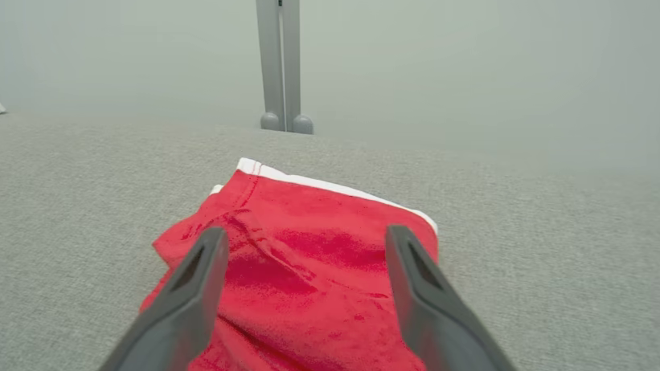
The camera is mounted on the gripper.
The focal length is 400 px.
is point <633, 204> further away than 600 mm from cam Answer: Nope
Need depth of point <320, 157> from the camera. In mm, please. Answer in a sentence. Answer: I'd estimate 406 mm.
Give me the range from the camera to point <149, 61>. In mm, please. Answer in a sentence. Answer: It's roughly 785 mm from the lens.
Answer this for the image: point <30, 96> closer to the camera than point <580, 80>? Answer: Nope
For the log: distance between point <633, 204> and point <189, 205>? In mm, please. Tell me briefly. Answer: Approximately 379 mm.
how far away is point <189, 205> from the camera in this shot
In mm, please. Answer in a sentence. Answer: Its depth is about 319 mm.
